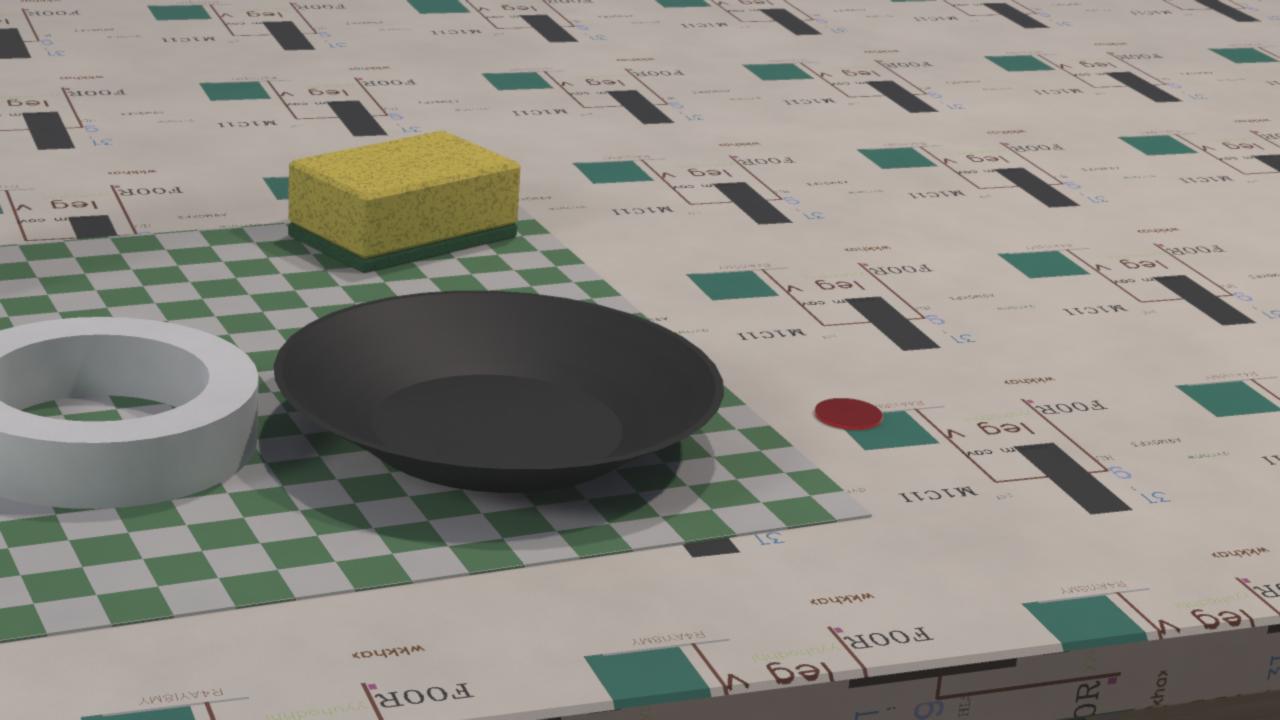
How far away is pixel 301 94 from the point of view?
1.265 metres

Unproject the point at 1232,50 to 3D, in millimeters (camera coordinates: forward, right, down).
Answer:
(1480, 354, -185)

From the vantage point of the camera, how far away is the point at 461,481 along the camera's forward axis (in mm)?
842

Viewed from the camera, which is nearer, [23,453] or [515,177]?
[23,453]

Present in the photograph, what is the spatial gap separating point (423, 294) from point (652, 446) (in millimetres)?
147

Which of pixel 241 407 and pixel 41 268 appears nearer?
pixel 241 407

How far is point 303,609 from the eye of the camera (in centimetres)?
76.9

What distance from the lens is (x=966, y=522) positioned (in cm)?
85.9

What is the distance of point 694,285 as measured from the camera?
3.455 ft

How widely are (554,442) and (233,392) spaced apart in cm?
11.5

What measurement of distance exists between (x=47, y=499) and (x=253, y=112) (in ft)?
1.467

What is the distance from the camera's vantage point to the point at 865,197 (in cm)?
117.8

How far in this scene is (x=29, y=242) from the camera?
1.044m

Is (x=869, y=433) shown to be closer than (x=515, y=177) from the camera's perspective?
Yes

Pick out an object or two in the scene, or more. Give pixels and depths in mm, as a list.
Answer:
- sponge (403, 200): 1036 mm

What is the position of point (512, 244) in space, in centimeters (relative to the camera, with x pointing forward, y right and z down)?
(108.1, -5.6, -5.0)

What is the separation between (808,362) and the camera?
98.3cm

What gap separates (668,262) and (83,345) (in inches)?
11.15
